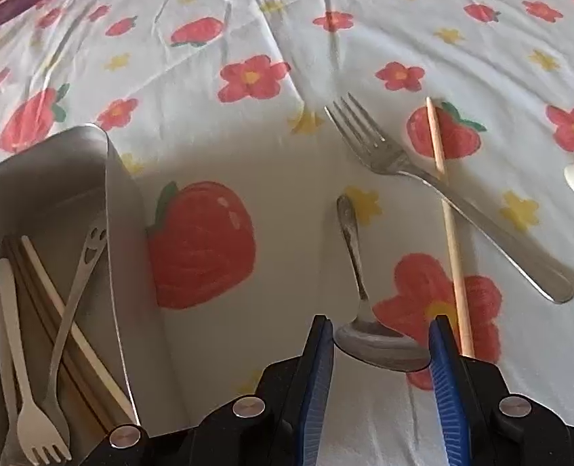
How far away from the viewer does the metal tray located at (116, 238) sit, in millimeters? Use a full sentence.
In camera coordinates, the metal tray located at (116, 238) has a depth of 178 mm.
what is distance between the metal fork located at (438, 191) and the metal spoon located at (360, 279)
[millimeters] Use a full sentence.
The straight-line distance between the metal fork located at (438, 191) and the metal spoon located at (360, 279) is 69 mm.
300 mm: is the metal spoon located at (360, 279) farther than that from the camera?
No.
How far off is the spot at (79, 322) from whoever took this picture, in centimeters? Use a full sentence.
The z-distance from the camera to the spot at (79, 322) is 21.2 cm.
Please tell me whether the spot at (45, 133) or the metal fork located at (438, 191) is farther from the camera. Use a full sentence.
Measured from the camera, the farther of the spot at (45, 133) and the metal fork located at (438, 191) is the spot at (45, 133).
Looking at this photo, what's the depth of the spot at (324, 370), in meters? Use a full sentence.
The camera is separated from the spot at (324, 370) by 0.106 m.
